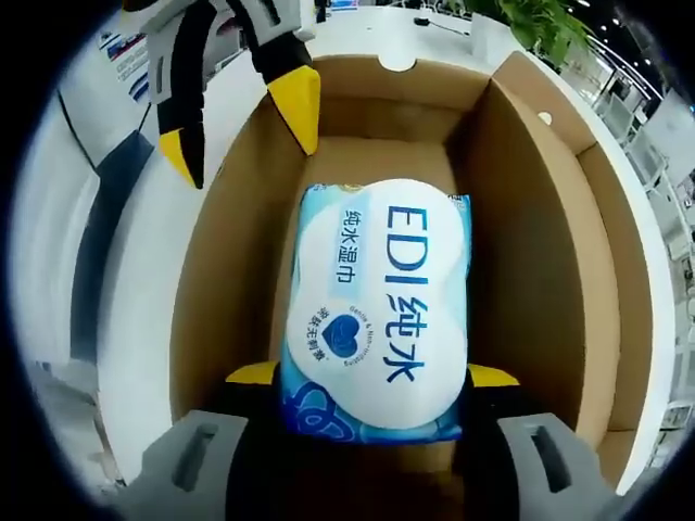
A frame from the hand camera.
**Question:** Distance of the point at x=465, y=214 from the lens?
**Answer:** 4.2 inches

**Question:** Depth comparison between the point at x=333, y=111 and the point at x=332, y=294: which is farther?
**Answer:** the point at x=333, y=111

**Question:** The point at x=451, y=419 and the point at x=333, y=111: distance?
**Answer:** 8.8 inches

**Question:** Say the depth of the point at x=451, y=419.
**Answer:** 2.9 inches

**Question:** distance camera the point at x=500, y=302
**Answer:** 4.7 inches

